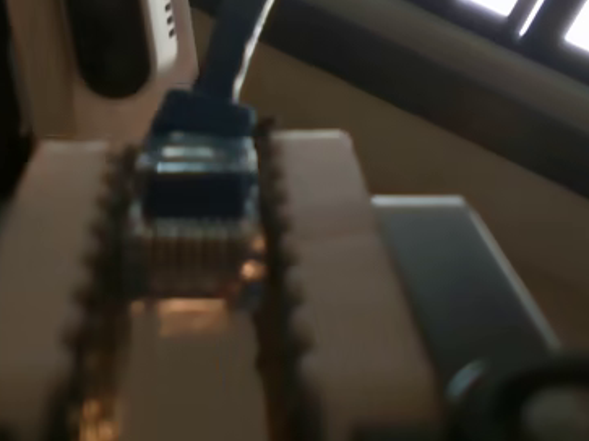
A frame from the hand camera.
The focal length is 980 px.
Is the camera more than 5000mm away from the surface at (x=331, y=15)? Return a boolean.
False
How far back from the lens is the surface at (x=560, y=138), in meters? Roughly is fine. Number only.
2.64
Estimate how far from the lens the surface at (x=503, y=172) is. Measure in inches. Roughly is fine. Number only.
106
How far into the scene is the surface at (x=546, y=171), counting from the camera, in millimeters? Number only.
2671
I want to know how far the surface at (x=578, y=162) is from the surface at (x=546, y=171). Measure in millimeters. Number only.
82
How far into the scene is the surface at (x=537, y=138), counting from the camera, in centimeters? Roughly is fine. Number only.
264
